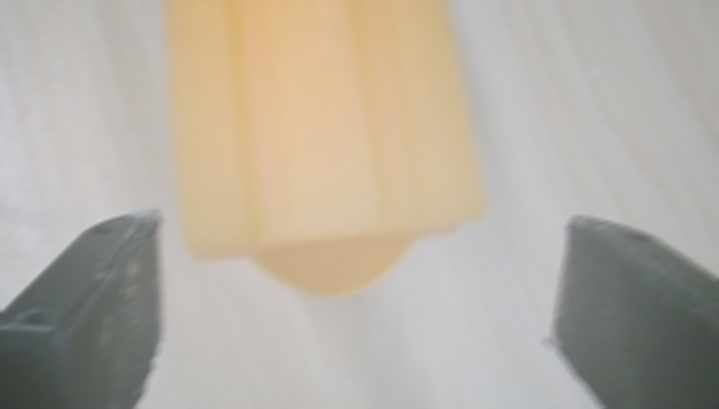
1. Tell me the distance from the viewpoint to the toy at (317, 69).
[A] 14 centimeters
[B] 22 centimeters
[A] 14 centimeters
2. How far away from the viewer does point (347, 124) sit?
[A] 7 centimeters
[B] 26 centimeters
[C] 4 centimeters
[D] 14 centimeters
[D] 14 centimeters
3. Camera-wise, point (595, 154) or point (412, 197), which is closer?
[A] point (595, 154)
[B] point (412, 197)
[B] point (412, 197)
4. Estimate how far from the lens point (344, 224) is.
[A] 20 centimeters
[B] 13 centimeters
[B] 13 centimeters
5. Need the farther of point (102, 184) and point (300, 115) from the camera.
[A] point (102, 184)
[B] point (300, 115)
[A] point (102, 184)
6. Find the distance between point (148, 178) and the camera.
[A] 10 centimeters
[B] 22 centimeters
[B] 22 centimeters
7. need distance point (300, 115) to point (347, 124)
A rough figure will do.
1 centimeter.
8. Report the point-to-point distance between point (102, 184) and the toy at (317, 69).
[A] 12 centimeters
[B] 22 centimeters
[A] 12 centimeters
